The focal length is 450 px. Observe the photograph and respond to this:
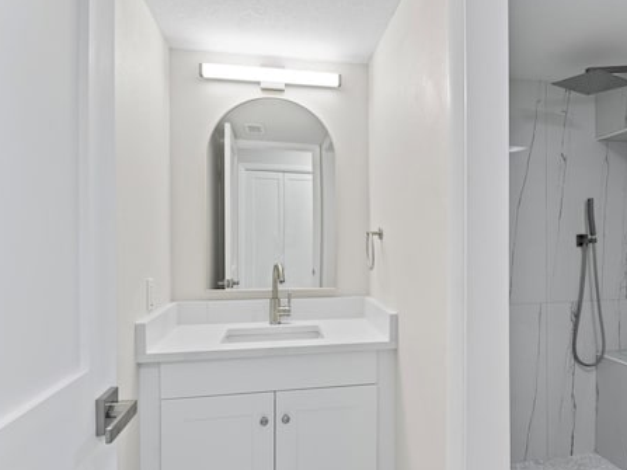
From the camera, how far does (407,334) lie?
5.76 feet

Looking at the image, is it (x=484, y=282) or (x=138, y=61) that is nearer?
(x=484, y=282)

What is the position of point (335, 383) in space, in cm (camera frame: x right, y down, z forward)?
(10, 63, 191)

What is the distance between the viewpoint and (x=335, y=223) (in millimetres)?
2529

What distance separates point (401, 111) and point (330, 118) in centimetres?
76

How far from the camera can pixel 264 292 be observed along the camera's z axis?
2.51 metres

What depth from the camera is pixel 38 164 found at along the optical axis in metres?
0.64

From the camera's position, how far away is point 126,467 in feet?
5.46

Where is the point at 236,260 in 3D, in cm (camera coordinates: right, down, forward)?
(-41, 14, 250)

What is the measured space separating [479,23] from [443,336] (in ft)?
2.97

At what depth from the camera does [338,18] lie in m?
2.04

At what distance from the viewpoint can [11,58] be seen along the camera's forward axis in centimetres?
59

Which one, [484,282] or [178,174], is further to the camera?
[178,174]

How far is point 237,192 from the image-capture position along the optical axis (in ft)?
8.26

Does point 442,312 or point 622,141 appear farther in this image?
point 622,141

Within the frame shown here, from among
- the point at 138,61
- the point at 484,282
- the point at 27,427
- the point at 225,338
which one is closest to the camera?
the point at 27,427

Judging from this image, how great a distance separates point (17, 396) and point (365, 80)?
2339 millimetres

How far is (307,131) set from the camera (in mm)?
2531

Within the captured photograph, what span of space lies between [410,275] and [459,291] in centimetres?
50

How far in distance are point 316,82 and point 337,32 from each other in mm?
346

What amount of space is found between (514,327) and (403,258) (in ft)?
3.96

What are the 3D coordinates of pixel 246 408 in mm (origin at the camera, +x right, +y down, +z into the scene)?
(-267, 710, 1872)

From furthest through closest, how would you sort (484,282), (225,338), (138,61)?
(225,338), (138,61), (484,282)
